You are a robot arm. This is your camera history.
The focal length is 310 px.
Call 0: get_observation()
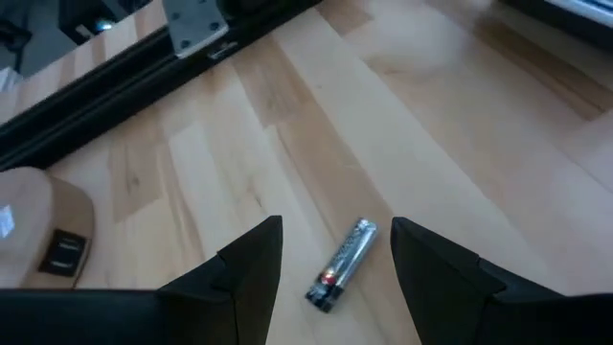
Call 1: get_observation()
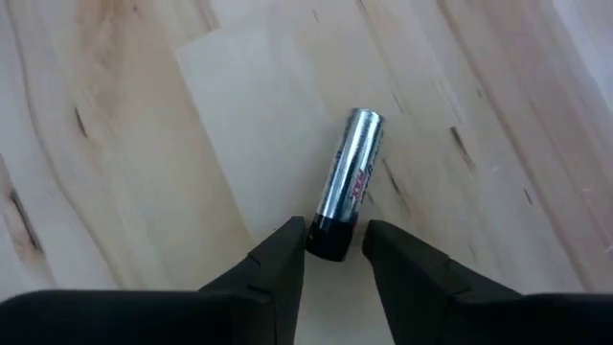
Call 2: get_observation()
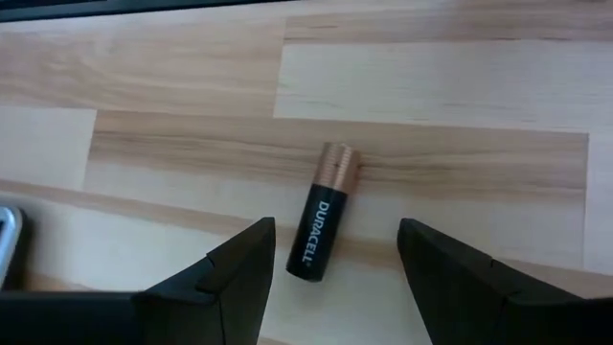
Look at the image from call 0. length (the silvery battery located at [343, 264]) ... 5 cm
